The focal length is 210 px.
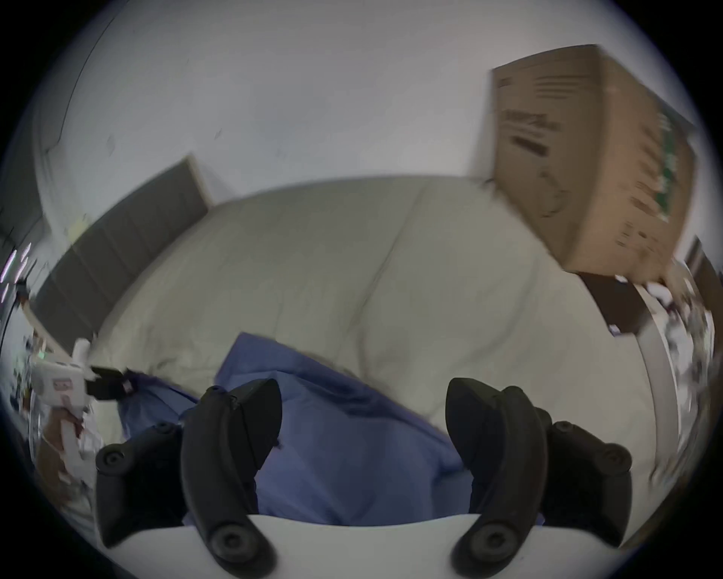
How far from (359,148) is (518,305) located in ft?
2.689

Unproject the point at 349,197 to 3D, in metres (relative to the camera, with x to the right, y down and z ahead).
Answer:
(-0.039, -0.304, 0.660)

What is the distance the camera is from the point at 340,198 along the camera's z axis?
66.0 centimetres

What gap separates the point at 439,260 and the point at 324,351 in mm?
260

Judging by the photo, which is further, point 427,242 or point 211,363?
point 427,242

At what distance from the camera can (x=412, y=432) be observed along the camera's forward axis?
18.9 centimetres

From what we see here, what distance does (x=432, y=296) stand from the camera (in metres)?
0.320

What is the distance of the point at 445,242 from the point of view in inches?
16.50

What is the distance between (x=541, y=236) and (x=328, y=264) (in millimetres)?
525

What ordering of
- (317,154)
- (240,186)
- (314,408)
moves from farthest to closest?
(240,186)
(317,154)
(314,408)

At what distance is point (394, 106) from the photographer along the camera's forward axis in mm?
614

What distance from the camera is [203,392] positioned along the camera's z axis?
0.792ft

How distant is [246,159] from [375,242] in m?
0.908

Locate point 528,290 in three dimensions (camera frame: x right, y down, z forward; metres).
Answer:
(0.291, 0.001, 0.298)

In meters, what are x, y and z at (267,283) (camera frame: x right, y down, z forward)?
(-0.185, -0.013, 0.397)

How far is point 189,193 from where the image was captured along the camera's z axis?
860 millimetres

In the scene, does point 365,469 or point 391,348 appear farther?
point 391,348

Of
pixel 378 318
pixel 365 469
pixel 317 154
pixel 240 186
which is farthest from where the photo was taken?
pixel 240 186

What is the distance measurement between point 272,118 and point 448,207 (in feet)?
2.737

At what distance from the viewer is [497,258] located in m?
0.366

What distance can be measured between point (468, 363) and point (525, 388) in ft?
0.281

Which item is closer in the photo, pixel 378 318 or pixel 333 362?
pixel 333 362

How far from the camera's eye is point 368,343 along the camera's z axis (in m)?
0.277
